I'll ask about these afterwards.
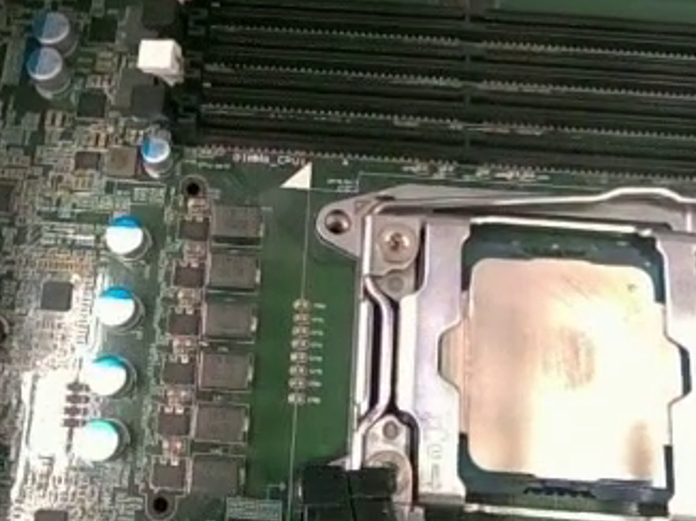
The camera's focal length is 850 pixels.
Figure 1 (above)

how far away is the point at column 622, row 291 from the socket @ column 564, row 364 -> 0.8in
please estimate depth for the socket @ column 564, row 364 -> 6.9in
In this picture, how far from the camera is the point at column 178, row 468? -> 6.8in
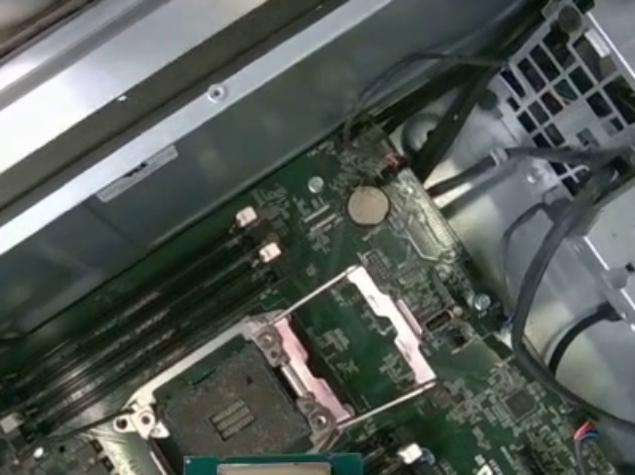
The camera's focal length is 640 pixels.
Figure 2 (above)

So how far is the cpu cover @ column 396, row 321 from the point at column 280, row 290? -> 2.3in
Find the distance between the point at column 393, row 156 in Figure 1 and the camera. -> 7.4in
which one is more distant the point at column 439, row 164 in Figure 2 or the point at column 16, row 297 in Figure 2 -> The point at column 439, row 164 in Figure 2
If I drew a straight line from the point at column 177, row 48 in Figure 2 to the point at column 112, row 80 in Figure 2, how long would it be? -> 1.6in
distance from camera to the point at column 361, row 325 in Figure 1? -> 7.0in
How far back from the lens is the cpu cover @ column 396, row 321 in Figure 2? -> 12.5in
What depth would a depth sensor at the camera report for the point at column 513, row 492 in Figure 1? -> 6.8in
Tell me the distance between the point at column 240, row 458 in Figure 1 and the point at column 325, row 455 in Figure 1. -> 0.7in
